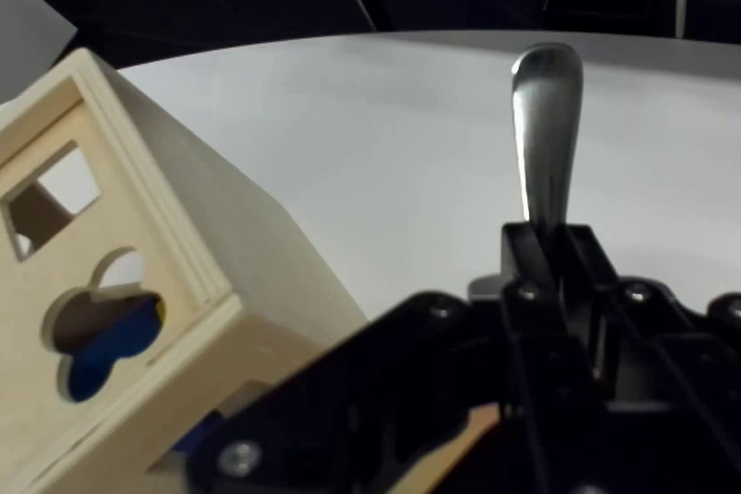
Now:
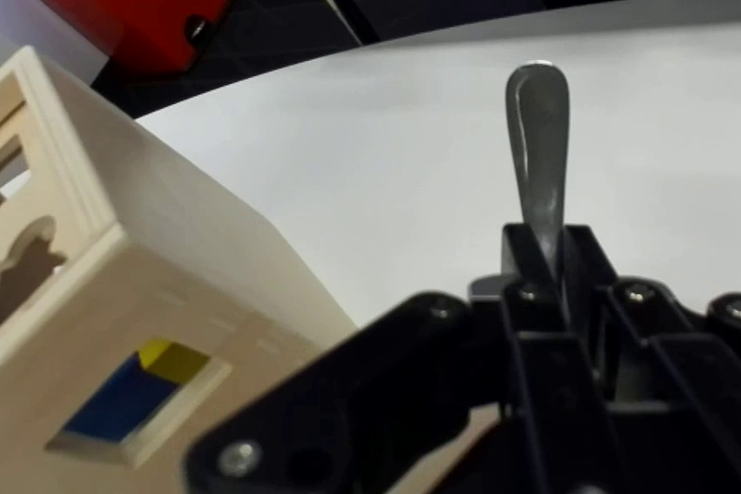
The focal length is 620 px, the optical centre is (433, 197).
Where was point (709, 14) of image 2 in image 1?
[719, 67]
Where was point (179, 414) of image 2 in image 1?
hidden
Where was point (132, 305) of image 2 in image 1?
[237, 360]
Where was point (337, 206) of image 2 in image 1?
[351, 200]
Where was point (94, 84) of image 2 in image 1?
out of view
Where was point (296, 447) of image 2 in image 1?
on the gripper
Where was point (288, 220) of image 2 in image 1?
[300, 207]
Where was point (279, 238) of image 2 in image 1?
[295, 229]
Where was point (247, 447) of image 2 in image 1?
on the gripper
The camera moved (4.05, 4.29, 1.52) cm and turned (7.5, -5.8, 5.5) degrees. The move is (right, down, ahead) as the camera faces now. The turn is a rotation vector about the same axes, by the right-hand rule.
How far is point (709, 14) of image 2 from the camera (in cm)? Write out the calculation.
In image 1: (719, 67)
Lens distortion: small
Without the rotation = (719, 67) rotated by (-7.5, 5.8, -5.5) degrees = (781, 115)
Disparity in y = 115 - 14 = 101 px
Pixels from centre = 115 - 197 = -82 px
Depth = (focal length * move down - pixels from centre * move ahead) / disparity = (620 * 4.29 - (-82) * 1.52) / 101 = (2659.8 - (-124.64)) / 101 = 2784.44 / 101 = 27.6 cm
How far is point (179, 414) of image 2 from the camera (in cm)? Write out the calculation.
In image 1: hidden, so can't triangulate
Depth by eye ~ 17.4 cm
